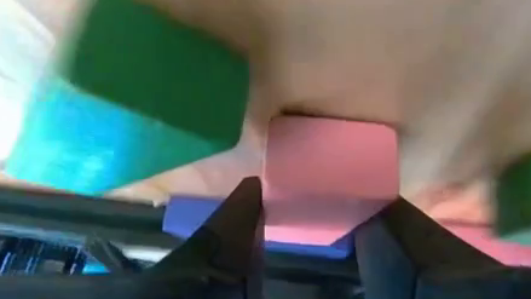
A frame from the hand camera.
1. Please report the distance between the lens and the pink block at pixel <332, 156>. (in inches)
Looks like 3.3in.
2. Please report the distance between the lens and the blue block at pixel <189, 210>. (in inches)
Looks like 6.8in.
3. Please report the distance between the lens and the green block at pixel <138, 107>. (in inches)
Looks like 2.2in.
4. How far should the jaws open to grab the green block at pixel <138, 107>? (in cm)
Somewhere near 2.6cm.
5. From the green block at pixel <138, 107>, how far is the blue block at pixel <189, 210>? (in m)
Estimated: 0.123m.
